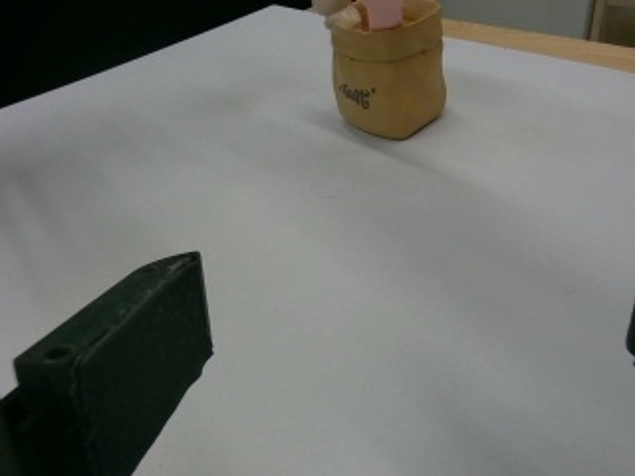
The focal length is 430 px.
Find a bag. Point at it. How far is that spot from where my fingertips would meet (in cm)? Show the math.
Where the fingertips would meet: at (412, 262), depth ≈ 11.2 cm
Bag: at (389, 84), depth ≈ 28.2 cm
Forward = object depth - fingertip depth = 28.2 - 11.2 = 17.0 cm
Right of the fingertips ≈ -0.1 cm
Down from the fingertips ≈ -10.7 cm
Total distance = sqrt(forward^2 + right^2 + down^2) = sqrt(17.0^2 + (-0.1)^2 + (-10.7)^2) = 20.1 cm
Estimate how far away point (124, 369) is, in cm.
6.4
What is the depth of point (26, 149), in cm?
39.4
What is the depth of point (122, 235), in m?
0.277
